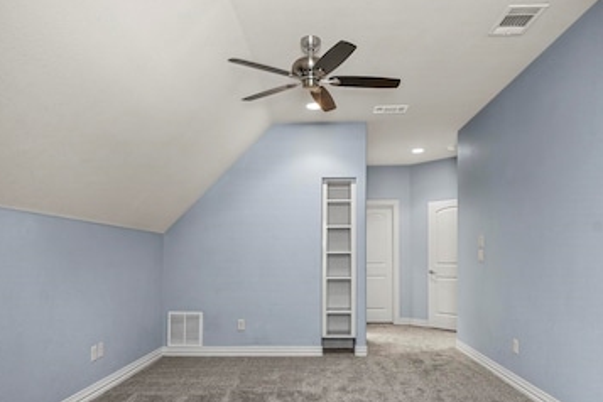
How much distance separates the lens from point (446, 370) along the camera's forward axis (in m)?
3.80

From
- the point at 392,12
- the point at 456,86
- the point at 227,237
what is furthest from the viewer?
the point at 227,237

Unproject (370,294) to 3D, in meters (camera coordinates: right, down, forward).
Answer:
(1.24, 1.71, 7.03)

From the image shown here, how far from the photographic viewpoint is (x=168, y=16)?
245 cm

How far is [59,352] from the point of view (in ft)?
9.02

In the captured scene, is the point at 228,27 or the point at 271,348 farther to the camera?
the point at 271,348

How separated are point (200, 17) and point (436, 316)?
5680 mm

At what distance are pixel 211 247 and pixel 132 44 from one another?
270 cm

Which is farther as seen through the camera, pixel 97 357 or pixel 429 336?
pixel 429 336

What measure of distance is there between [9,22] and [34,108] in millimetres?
468

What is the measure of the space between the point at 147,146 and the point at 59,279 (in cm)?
114

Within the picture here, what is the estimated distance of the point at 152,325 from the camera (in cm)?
429

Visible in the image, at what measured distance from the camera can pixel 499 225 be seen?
12.6 feet

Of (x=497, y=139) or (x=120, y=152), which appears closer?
(x=120, y=152)

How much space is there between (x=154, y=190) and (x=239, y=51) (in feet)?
4.67

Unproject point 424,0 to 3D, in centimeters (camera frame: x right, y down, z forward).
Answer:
(76, -119, 270)

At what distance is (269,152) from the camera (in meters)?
4.86

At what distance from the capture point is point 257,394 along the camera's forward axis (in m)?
3.13

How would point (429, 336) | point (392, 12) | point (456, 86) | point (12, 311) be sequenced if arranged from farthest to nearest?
point (429, 336) → point (456, 86) → point (392, 12) → point (12, 311)

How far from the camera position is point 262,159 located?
4.84 m

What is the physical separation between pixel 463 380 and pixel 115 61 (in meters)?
3.59

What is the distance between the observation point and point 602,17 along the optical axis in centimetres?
262

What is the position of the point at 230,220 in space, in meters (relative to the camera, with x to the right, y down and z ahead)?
(-0.81, 0.27, 4.74)
